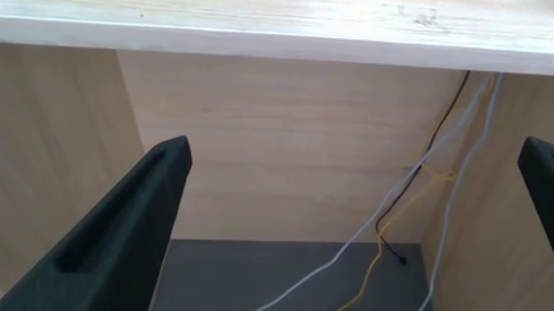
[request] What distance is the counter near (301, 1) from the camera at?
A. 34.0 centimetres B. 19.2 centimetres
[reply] A
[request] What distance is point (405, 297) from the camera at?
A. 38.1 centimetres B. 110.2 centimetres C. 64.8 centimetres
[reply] B
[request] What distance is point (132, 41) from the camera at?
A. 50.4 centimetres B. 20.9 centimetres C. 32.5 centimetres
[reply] C
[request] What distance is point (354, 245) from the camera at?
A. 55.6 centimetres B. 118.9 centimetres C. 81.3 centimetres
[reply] B
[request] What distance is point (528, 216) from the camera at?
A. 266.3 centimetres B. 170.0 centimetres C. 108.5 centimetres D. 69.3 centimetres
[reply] D
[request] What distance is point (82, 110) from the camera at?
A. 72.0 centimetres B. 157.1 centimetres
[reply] A
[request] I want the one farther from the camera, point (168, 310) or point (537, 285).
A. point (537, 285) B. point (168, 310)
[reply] B
